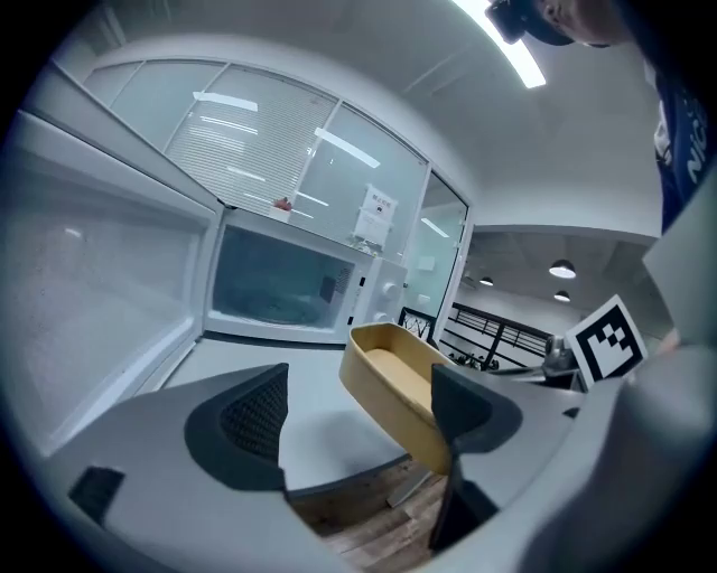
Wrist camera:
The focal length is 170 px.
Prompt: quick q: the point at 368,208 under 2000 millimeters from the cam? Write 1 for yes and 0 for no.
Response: 1

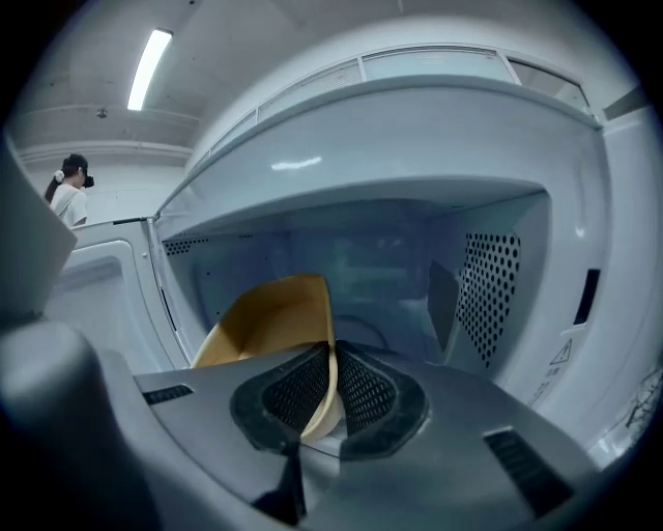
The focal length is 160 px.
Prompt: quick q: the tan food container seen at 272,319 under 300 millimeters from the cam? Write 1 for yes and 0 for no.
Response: 1

